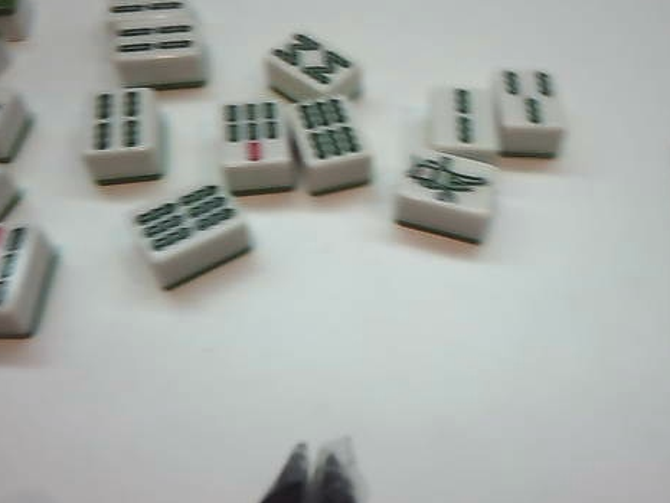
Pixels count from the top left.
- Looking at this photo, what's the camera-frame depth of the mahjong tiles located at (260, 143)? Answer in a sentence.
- I'd say 0.307 m.
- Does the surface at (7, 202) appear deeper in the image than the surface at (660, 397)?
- yes
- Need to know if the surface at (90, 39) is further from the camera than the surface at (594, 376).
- yes
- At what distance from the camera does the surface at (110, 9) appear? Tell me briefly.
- Approximately 0.364 m.
